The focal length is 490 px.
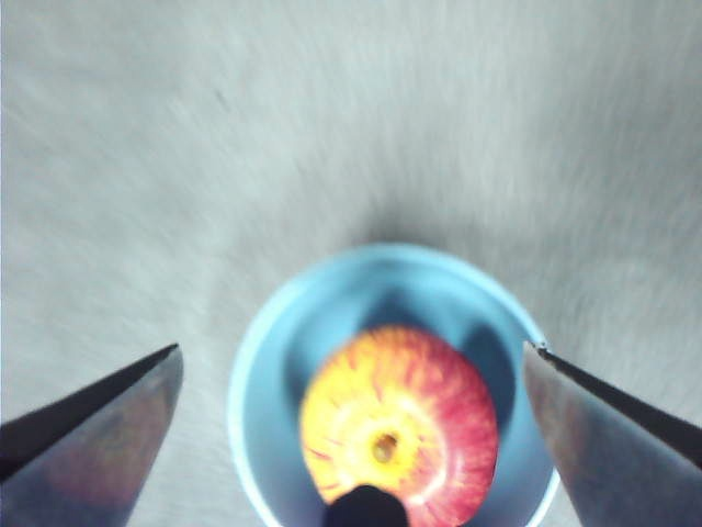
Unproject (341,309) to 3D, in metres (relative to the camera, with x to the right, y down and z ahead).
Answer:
(-0.008, 0.022, 0.226)

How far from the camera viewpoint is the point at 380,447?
0.172 m

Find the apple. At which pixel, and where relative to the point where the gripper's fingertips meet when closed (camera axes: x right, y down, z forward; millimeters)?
(400, 422), offset (14, 29, 35)

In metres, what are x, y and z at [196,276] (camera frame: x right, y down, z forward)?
(-0.083, 0.007, 0.252)

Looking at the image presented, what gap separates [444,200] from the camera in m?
0.238

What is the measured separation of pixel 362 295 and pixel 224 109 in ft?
0.401

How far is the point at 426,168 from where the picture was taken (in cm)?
24.1

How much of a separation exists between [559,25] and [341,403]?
0.661 ft

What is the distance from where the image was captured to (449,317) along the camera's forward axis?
0.726ft

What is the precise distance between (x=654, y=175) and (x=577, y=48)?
0.069 m

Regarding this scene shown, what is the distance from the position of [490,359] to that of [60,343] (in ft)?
0.711

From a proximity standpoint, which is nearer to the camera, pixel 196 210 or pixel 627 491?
pixel 627 491

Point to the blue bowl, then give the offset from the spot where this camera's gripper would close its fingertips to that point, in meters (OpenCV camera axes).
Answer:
(275, 384), offset (-0.035, 0.026, 0.074)

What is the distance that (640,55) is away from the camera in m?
0.231

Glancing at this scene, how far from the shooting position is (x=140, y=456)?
0.105 metres

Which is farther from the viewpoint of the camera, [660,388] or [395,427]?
[660,388]

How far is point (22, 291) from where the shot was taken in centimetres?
26.4

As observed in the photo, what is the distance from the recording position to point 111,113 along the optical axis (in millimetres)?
264

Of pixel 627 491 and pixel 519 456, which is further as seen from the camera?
pixel 519 456
